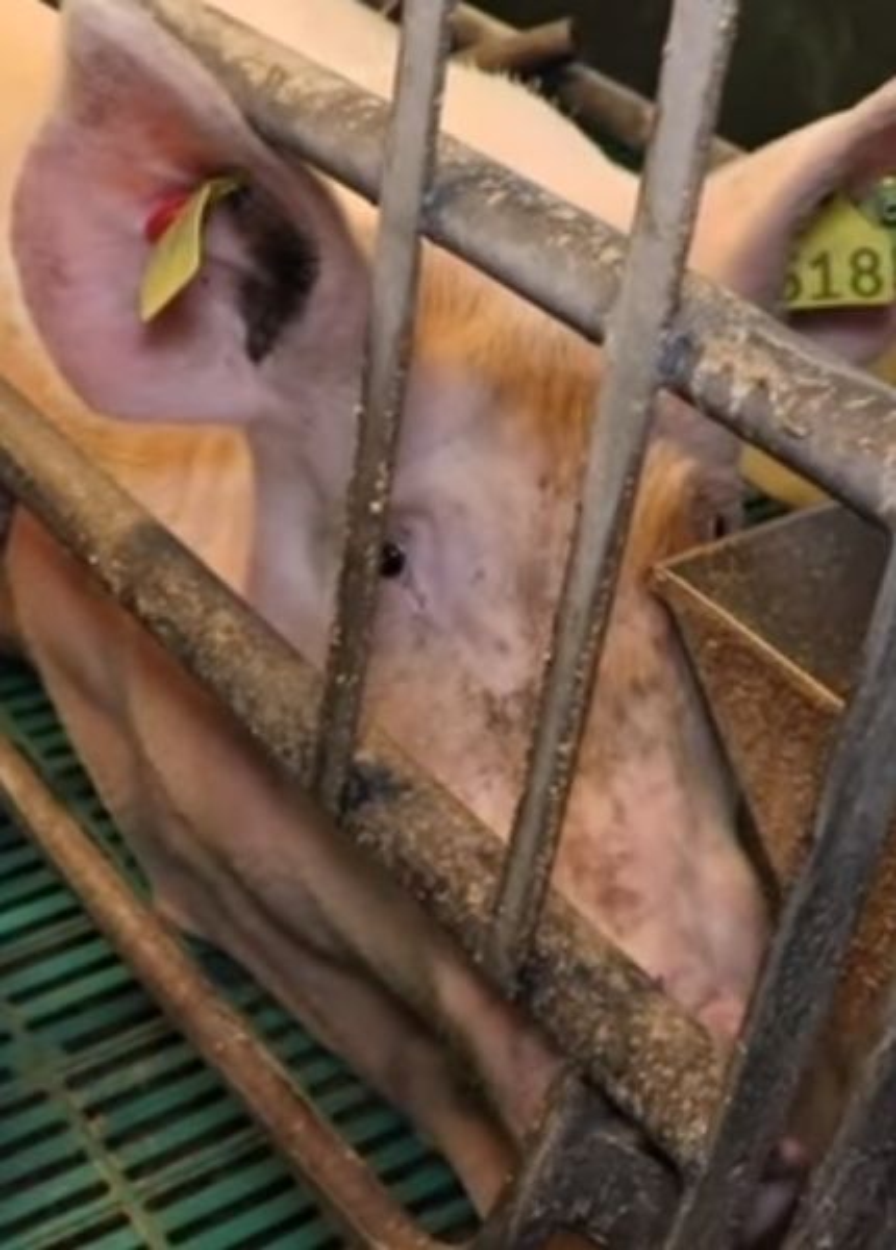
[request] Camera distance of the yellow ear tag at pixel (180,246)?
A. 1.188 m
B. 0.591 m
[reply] A.
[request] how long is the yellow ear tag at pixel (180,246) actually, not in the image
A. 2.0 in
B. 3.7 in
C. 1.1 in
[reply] A.
